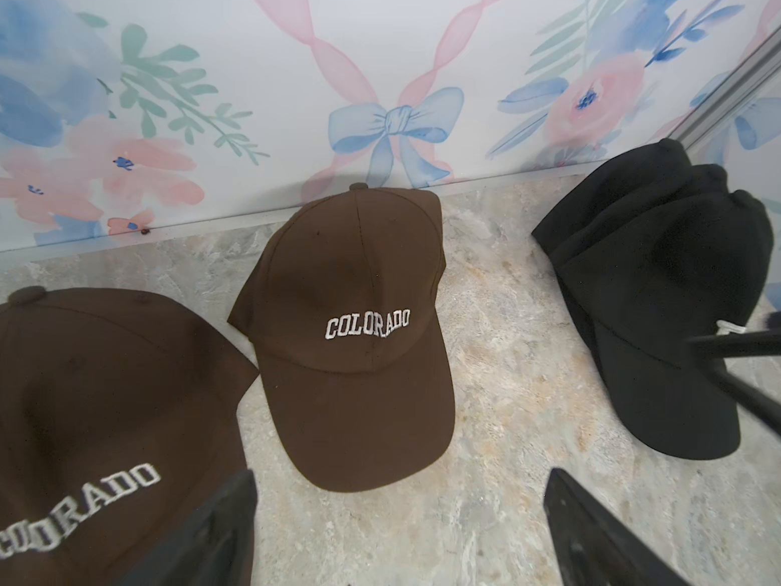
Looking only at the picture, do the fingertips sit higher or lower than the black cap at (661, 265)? Lower
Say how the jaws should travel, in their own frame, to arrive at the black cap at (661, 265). 25.6 cm to the right / 4.2 cm down / 24.4 cm forward
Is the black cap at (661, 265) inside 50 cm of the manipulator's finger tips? Yes
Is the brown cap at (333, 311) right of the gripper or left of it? Left
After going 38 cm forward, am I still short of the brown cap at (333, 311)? No
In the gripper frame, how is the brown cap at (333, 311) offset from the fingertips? 5.3 cm to the left / 4.5 cm down / 16.5 cm forward
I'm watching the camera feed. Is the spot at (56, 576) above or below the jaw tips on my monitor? Below
